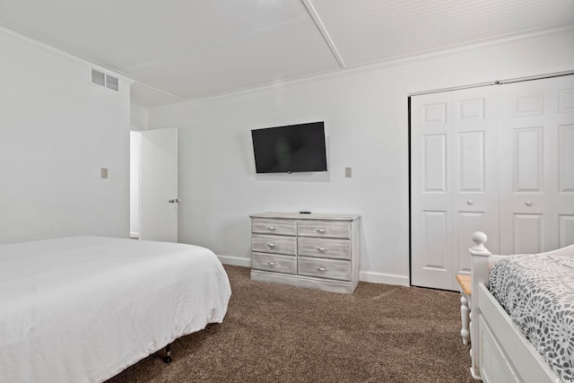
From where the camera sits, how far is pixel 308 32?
102 inches

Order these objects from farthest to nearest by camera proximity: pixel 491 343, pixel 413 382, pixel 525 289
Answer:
pixel 413 382
pixel 491 343
pixel 525 289

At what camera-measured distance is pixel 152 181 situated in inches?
182

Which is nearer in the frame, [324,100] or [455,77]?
[455,77]

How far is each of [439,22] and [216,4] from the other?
189cm

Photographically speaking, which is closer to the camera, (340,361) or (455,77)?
(340,361)

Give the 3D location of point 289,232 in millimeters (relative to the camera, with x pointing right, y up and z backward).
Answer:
(26, -474, -3229)

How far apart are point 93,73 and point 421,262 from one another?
4263 millimetres

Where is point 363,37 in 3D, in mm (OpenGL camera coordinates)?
(727, 1462, -2664)

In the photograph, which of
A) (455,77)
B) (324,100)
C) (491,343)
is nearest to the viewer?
(491,343)

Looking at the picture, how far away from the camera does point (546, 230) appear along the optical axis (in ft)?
8.48

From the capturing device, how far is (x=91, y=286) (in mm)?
1268

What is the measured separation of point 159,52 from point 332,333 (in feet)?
10.3

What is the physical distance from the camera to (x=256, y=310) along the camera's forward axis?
2480 millimetres

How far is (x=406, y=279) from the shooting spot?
3129mm

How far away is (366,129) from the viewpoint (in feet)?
10.9

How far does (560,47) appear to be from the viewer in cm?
256

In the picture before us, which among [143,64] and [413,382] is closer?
[413,382]

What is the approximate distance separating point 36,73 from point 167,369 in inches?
118

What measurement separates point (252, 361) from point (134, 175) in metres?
5.58

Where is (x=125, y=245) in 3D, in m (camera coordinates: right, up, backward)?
(-1.20, -0.40, -2.08)

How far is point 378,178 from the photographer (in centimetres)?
325

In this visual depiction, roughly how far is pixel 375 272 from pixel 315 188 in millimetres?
1223
